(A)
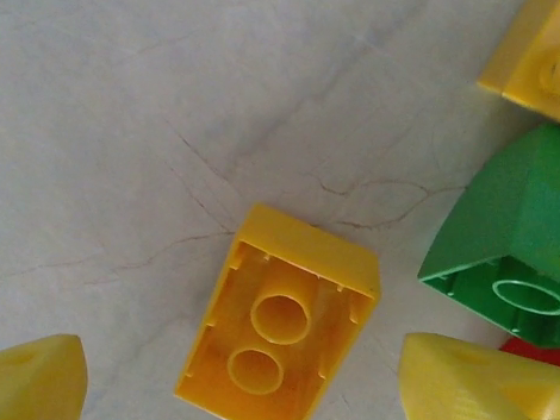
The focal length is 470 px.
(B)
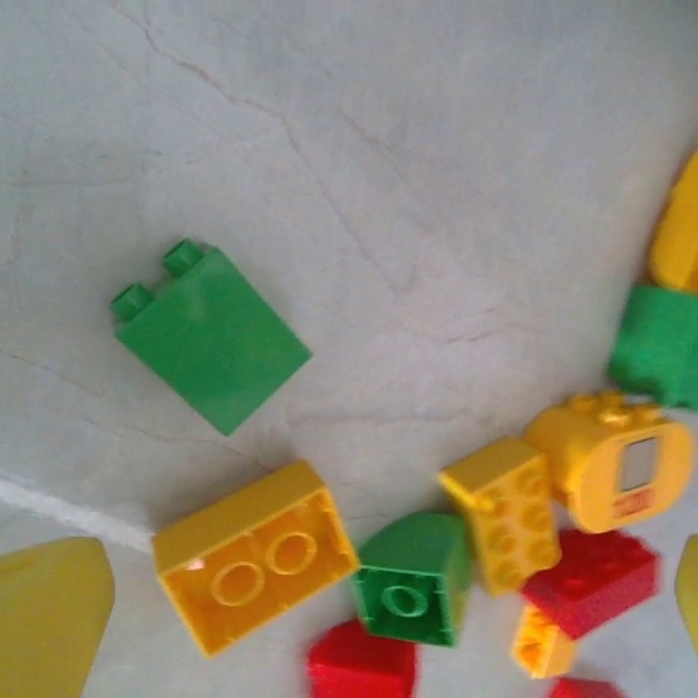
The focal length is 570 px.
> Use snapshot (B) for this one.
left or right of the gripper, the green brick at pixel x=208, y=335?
left
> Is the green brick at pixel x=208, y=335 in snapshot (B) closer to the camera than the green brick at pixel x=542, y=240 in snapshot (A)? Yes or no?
no
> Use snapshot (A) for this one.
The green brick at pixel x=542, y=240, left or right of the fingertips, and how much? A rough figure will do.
right 2 in
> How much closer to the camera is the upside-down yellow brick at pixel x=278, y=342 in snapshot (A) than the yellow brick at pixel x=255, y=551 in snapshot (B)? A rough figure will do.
2 in
